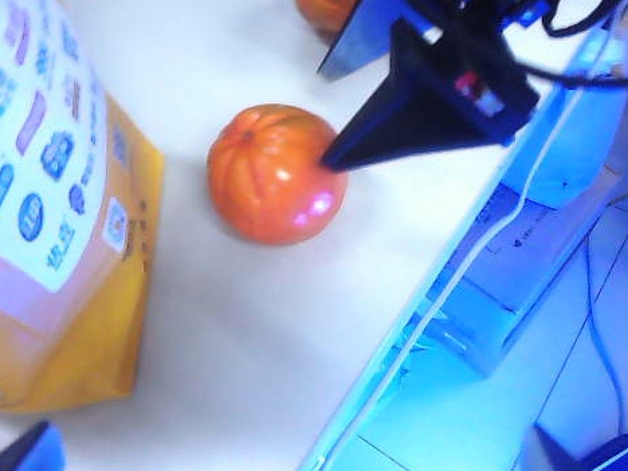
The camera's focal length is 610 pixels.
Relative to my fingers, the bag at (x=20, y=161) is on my left.
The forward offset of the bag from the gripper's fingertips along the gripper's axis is 11.9cm.
